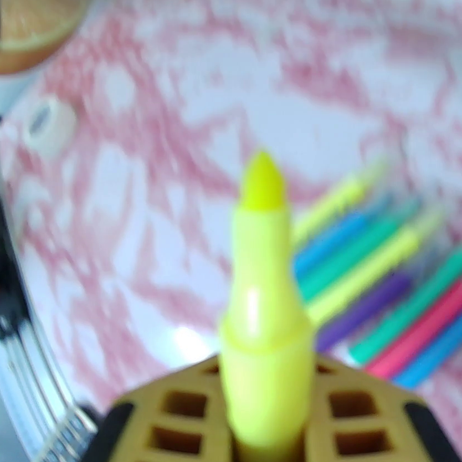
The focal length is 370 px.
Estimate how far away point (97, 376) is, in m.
0.253
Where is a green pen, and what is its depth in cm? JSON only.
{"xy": [460, 261], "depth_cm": 19.6}
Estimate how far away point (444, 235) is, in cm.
21.0
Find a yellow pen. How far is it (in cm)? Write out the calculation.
Pixel: (268, 358)
Edge pixels: (222, 319), (309, 319)
Size in pixels = 309 − 222 = 87 px
Physical size ≈ 1.3 cm
Distance from the camera = focal length × physical size ÷ size in pixels = 370 × 1.3 ÷ 87 = 5.5 cm
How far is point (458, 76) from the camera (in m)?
0.255
